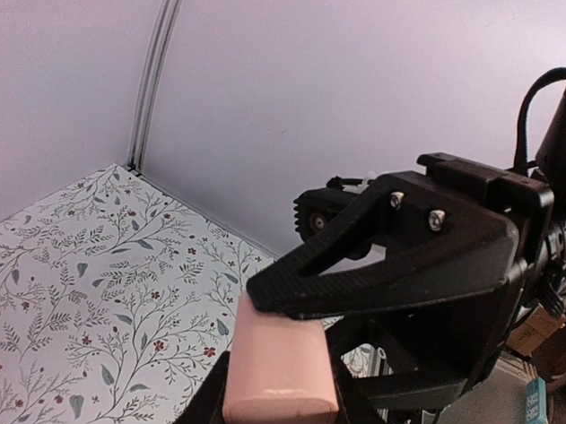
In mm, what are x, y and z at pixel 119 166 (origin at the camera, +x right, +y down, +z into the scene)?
(-398, -111, 669)

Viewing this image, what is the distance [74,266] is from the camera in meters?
0.418

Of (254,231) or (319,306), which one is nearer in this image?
(319,306)

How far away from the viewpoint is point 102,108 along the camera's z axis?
1.772ft

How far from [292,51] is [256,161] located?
236mm

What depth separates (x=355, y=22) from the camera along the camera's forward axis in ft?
1.472

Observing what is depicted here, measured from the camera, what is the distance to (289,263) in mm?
94

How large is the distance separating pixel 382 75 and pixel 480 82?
0.580 ft

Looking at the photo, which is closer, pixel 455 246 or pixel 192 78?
pixel 455 246

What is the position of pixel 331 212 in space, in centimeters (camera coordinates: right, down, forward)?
(2.9, 0.1, 18.0)

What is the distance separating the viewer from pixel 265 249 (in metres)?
0.645

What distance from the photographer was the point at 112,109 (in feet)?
1.871

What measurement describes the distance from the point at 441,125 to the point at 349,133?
0.171 m

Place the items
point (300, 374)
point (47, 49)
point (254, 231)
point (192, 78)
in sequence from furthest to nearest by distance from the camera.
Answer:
1. point (254, 231)
2. point (192, 78)
3. point (47, 49)
4. point (300, 374)

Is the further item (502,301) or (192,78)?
(192,78)

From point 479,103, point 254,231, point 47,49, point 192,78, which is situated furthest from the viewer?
point 254,231

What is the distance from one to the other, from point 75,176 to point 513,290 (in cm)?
72.0

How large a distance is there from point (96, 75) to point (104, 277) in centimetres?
37.9

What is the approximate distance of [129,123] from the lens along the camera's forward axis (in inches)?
25.55

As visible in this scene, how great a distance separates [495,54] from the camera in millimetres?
387

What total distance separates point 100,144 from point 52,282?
1.116ft

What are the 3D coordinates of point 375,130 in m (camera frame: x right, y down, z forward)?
(0.166, -0.146, 0.521)

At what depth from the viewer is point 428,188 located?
10.3 centimetres
